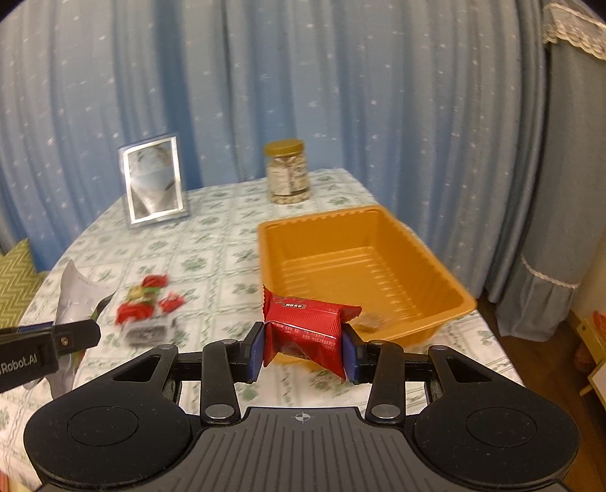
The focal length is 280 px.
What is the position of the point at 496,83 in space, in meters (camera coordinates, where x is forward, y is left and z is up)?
(0.763, -0.776, 0.712)

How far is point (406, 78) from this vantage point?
76.6 centimetres

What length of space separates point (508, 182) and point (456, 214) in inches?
11.71

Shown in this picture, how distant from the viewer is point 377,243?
46.3 centimetres

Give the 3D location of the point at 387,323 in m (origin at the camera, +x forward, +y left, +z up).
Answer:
(0.336, -0.106, -0.076)

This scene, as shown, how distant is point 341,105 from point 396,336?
76.8cm

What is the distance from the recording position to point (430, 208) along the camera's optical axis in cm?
97.0

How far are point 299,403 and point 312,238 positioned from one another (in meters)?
0.270

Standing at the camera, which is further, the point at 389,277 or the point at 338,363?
the point at 389,277

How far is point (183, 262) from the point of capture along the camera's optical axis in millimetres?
488

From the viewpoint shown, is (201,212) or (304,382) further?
(201,212)

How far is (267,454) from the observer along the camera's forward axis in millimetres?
44

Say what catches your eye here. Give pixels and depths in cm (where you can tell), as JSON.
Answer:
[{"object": "green zigzag cushion", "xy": [15, 280]}, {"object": "red snack packet", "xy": [303, 329], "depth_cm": 12.7}, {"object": "orange tray", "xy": [447, 280], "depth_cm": 29.0}]

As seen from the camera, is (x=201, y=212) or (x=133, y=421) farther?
(x=201, y=212)

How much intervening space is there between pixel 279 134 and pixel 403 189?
50.0 centimetres

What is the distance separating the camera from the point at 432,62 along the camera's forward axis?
2.209 feet

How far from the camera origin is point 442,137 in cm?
88.1

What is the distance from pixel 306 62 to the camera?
694 mm
